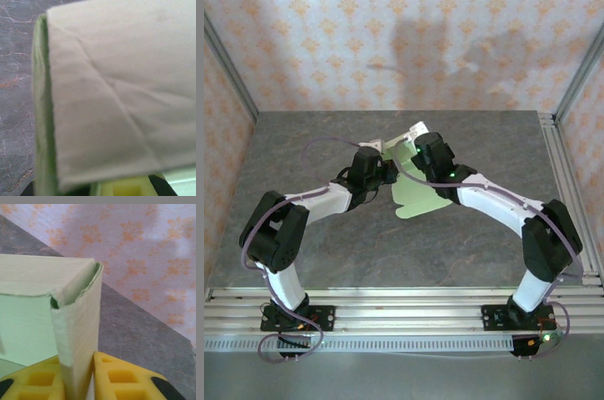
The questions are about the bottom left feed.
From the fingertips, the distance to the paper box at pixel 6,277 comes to 2 in.
